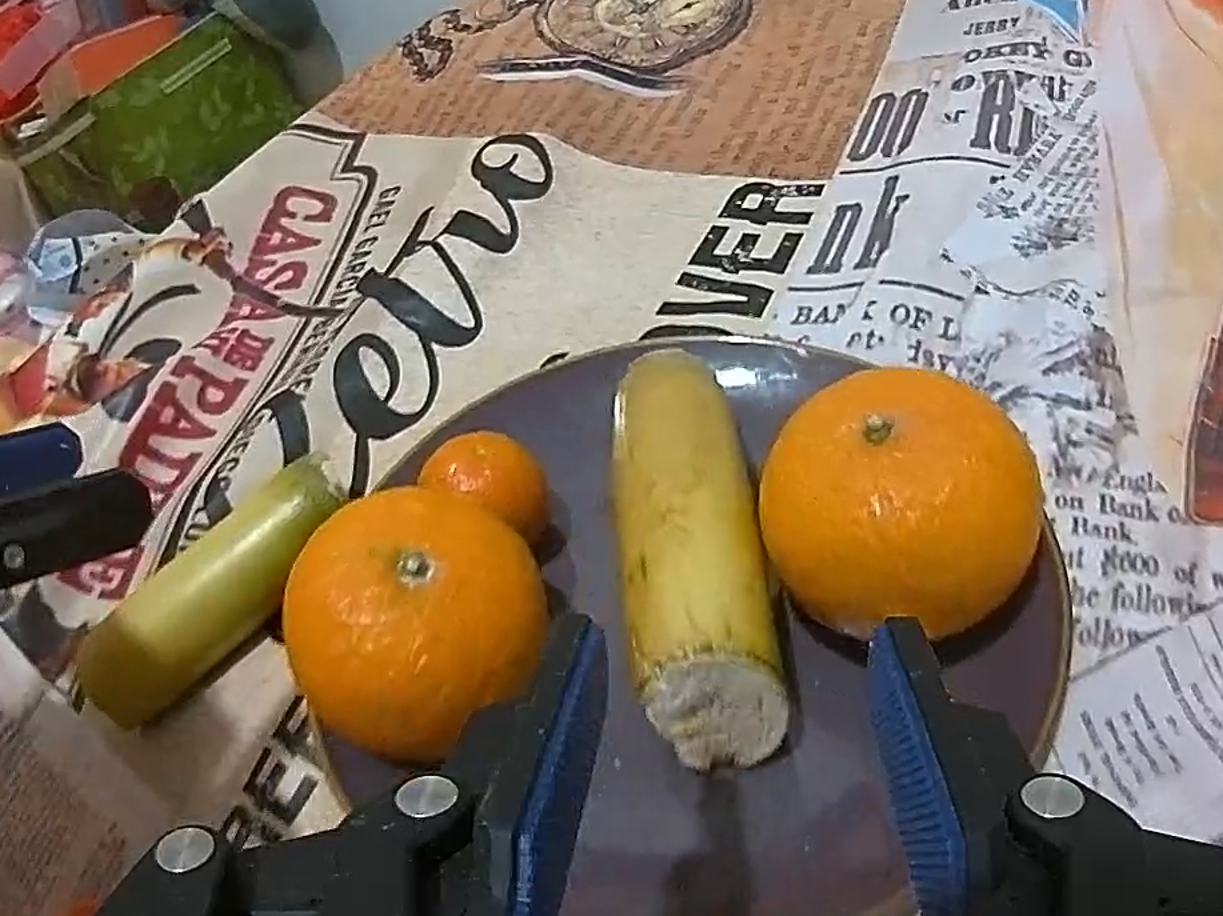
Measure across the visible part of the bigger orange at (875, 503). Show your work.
True size ≈ 6.4 cm
Edges: (759, 503), (1040, 503)
Size in pixels = 1040 - 759 = 281 px
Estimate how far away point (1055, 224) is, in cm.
29.0
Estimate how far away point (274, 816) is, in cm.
18.1
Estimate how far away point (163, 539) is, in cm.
25.9
